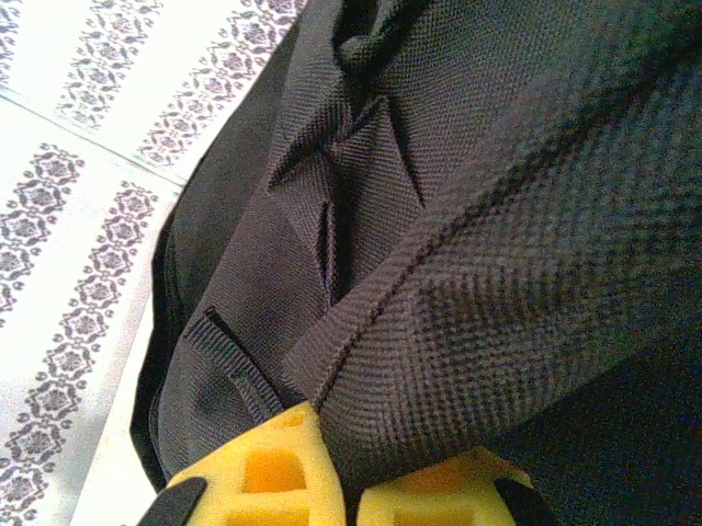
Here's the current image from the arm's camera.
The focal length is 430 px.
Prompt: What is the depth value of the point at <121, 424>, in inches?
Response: 22.7 in.

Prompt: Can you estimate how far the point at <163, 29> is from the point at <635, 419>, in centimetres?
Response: 65.8 cm.

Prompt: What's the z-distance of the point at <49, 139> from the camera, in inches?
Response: 28.5 in.

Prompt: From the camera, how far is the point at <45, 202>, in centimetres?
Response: 70.3 cm.

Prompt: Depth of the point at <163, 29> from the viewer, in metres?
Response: 0.557 m.

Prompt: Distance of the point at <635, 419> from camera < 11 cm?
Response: Yes.

